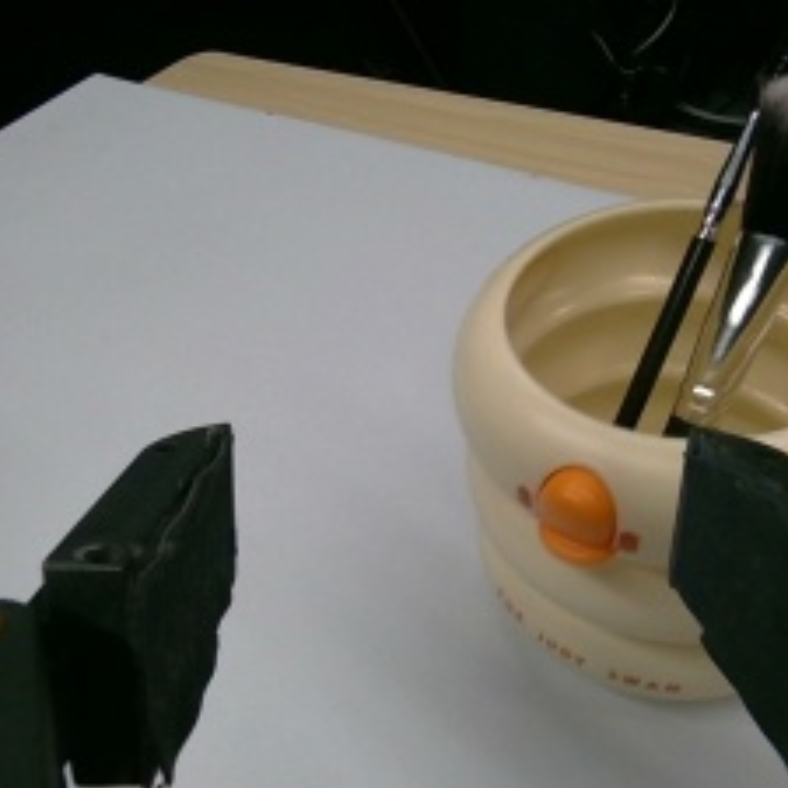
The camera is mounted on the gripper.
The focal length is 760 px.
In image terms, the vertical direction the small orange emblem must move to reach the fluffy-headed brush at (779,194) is up.
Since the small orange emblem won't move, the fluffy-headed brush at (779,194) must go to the left in the image to meet it.
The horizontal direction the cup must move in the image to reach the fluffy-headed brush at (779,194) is right.
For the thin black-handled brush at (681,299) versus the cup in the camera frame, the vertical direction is up.
